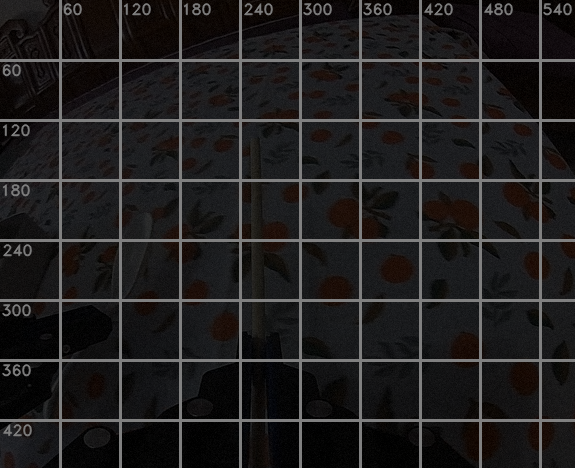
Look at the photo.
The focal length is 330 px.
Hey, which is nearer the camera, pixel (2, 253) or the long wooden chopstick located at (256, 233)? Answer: The long wooden chopstick located at (256, 233).
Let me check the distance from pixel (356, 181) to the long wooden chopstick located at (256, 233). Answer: 0.13 m.
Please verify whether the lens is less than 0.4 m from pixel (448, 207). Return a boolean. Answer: True
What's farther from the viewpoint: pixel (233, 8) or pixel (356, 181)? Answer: Pixel (233, 8).
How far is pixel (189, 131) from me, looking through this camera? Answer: 0.38 m.
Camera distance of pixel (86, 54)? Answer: 1.16 m.
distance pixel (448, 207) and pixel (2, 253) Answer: 0.51 m.
